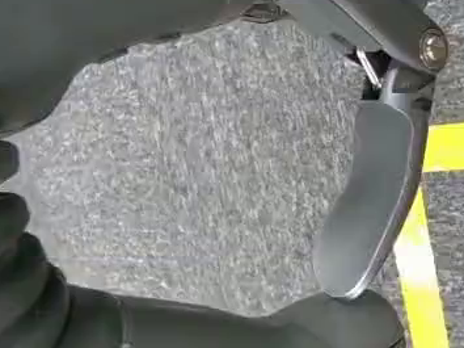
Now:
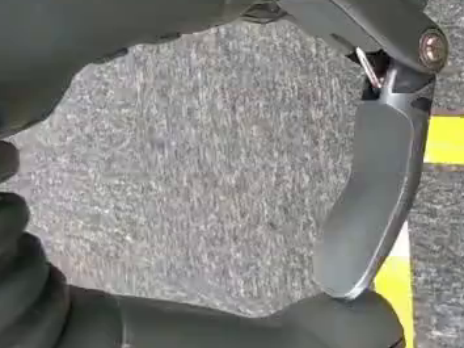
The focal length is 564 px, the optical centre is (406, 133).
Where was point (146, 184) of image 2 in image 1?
[174, 229]
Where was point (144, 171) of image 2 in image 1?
[171, 216]
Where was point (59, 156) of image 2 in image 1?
[90, 213]
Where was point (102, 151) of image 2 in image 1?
[130, 202]
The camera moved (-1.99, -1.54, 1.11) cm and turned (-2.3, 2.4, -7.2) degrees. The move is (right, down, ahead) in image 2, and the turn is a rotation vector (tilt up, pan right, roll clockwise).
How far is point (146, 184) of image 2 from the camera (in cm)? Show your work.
In image 1: (174, 229)
Lens distortion: small
Corrected for the turn = (174, 229) rotated by (2.3, -2.4, 7.2) degrees = (138, 176)
Parallax in x = 138 - 146 = -8 px, too small to triangulate
Depth ≈ 103.0 cm
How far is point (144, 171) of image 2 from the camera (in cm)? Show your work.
In image 1: (171, 216)
Lens distortion: small
Corrected for the turn = (171, 216) rotated by (2.3, -2.4, 7.2) degrees = (137, 162)
Parallax in y = 162 - 171 = -9 px, too small to triangulate
Depth ≈ 102.7 cm
